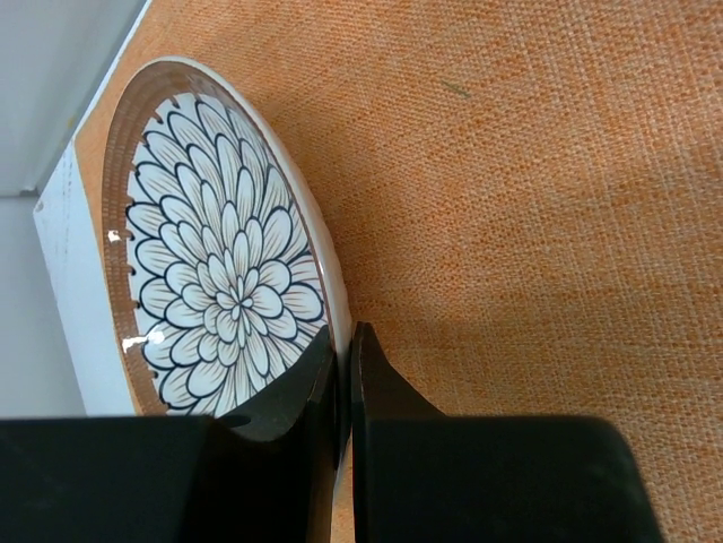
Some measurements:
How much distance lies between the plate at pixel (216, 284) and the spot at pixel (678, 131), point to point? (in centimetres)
19 cm.

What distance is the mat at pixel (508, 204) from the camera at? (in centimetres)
13 cm.

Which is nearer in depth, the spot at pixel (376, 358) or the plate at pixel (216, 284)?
The spot at pixel (376, 358).

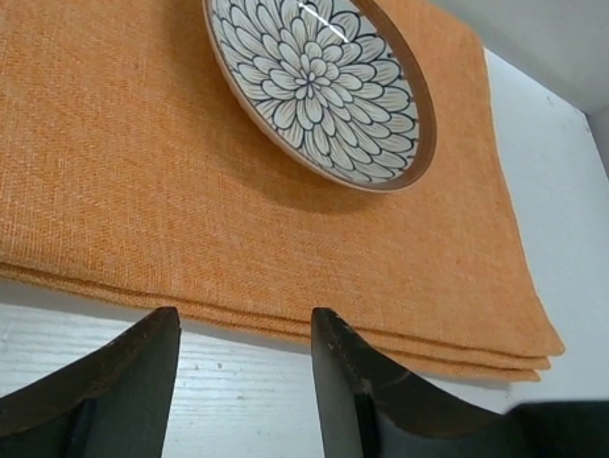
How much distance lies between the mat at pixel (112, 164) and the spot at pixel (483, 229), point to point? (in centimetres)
32 cm.

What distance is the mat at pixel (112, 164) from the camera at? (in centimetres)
25 cm.

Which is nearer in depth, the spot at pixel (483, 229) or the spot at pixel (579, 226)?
The spot at pixel (483, 229).

